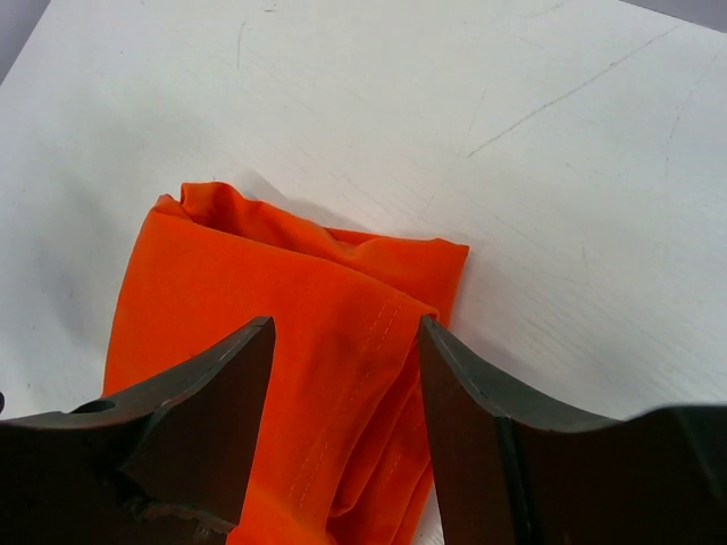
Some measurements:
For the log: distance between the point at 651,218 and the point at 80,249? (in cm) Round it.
40
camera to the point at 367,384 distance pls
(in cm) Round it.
18
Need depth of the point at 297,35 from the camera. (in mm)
305
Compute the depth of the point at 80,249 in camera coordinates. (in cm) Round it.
37
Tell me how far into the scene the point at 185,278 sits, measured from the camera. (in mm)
237
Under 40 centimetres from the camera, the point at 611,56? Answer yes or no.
Yes
